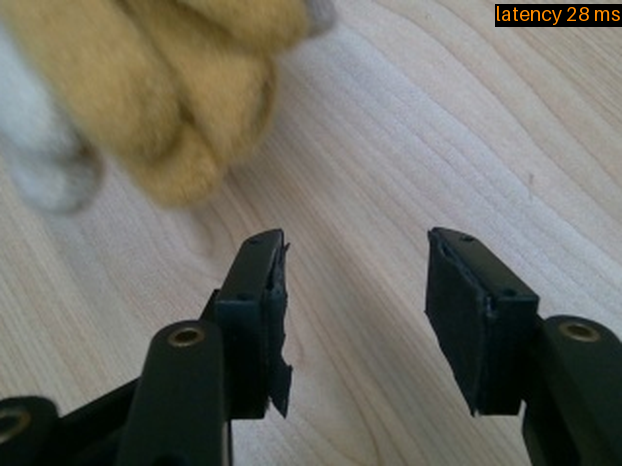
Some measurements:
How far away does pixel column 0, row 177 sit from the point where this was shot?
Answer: Around 165 mm
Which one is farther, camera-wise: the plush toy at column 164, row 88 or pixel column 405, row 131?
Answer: Pixel column 405, row 131
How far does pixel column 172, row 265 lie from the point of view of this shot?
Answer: Around 151 mm
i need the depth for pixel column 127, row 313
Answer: Around 148 mm
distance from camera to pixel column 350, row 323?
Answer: Around 140 mm
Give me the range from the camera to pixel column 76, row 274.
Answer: Around 153 mm
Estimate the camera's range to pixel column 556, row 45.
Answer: Around 158 mm
